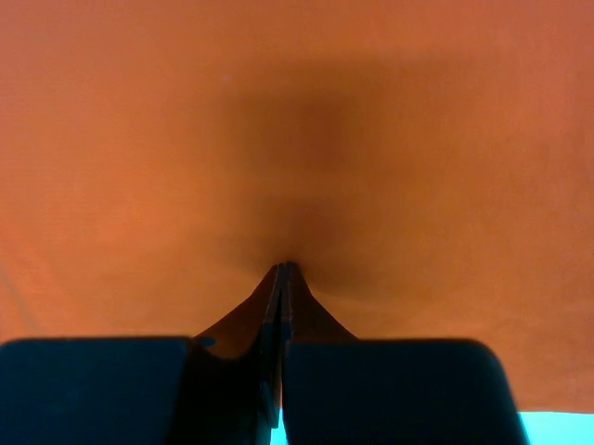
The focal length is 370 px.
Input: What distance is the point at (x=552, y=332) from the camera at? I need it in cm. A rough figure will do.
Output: 13 cm
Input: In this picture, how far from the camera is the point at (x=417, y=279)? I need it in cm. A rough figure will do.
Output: 14 cm
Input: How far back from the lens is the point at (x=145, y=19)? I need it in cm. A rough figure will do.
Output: 12 cm
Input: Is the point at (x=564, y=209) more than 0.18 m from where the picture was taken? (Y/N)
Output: N
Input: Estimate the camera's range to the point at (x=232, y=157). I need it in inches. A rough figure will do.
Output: 5 in
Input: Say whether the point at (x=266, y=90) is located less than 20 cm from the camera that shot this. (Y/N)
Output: Y
